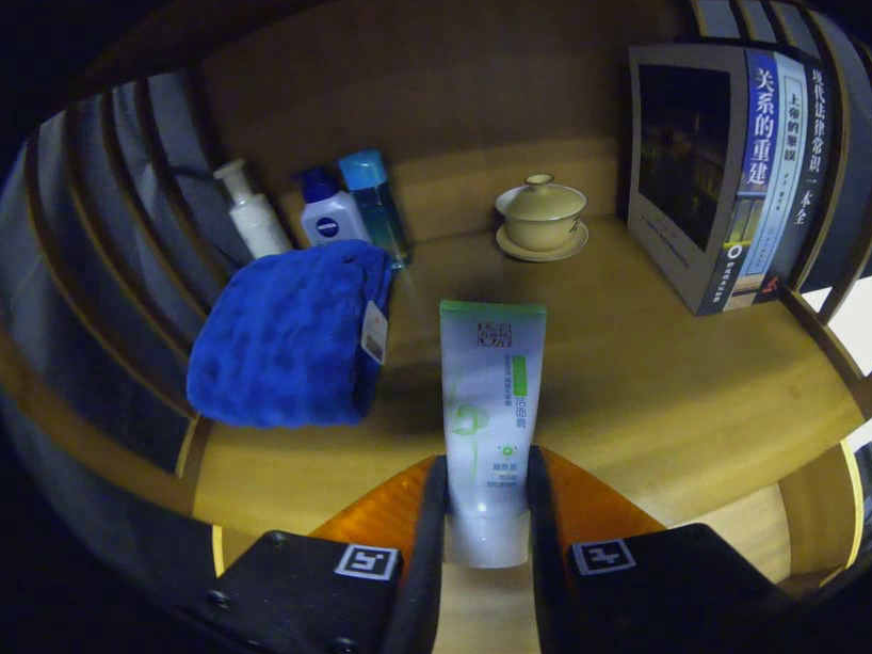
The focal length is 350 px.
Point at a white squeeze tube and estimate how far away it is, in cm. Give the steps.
Pixel: (491, 424)
Edge pixels: (444, 433), (532, 438)
Span in pixels = √((532 - 444)² + (438 - 433)²) = 88 px
Actual span ≈ 3.2 cm
Distance = focal length × actual span / span in pixels = 350 × 3.2 / 88 = 12.7 cm
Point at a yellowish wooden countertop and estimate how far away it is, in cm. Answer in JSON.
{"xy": [648, 392], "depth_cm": 22.4}
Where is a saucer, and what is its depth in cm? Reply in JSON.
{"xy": [542, 255], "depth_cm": 33.1}
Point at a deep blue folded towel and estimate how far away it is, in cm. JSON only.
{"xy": [286, 332], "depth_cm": 23.2}
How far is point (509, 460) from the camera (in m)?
0.118
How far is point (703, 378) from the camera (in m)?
0.222
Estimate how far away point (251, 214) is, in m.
0.298
